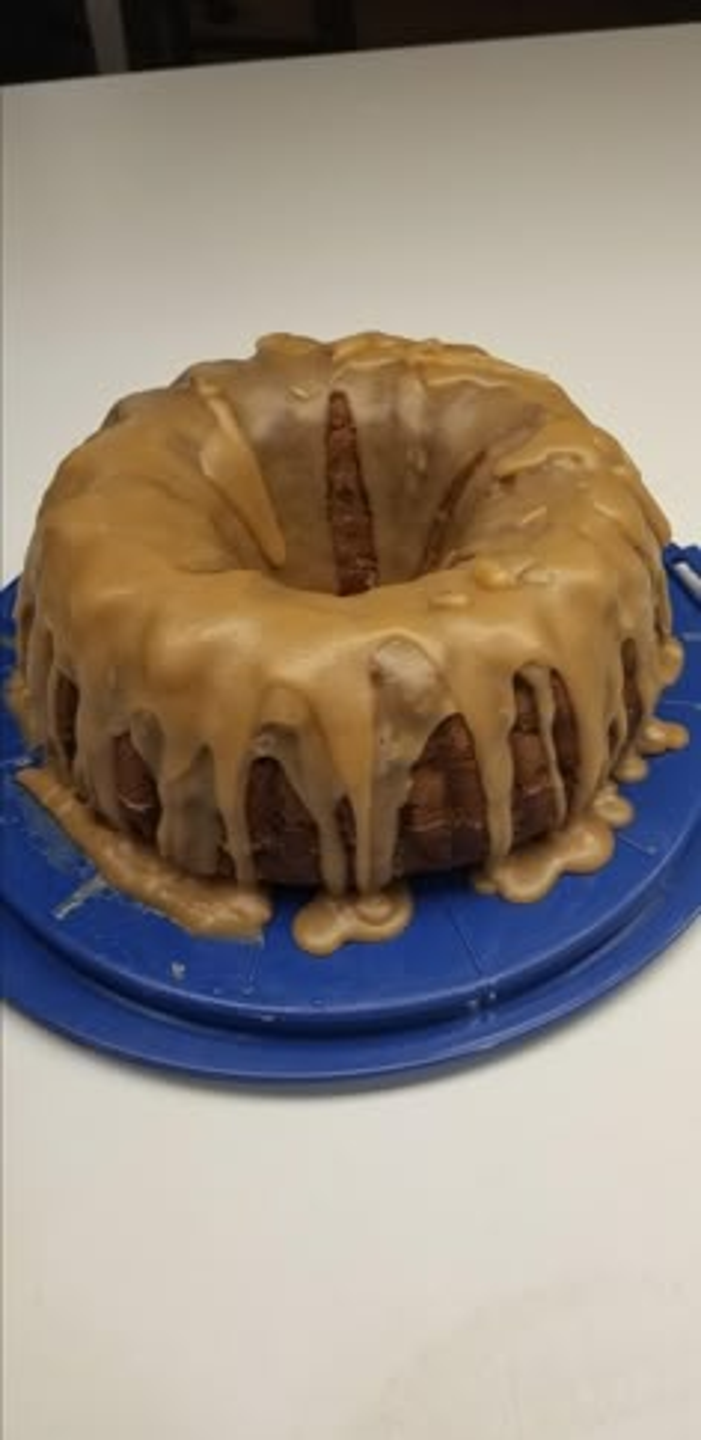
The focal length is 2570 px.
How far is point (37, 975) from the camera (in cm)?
98.9
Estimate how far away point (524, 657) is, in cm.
96.4
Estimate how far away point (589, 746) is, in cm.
99.4
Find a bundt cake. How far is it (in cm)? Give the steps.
Location: (346, 630)
Edge pixels: (25, 690), (660, 577)
Size in the image = sqrt((660 - 25)^2 + (690 - 577)^2) = 645 px
True size ≈ 25.0 cm
Distance from the camera = focal length * true size / size in the image = 2570 * 25.0 / 645 = 99.6 cm
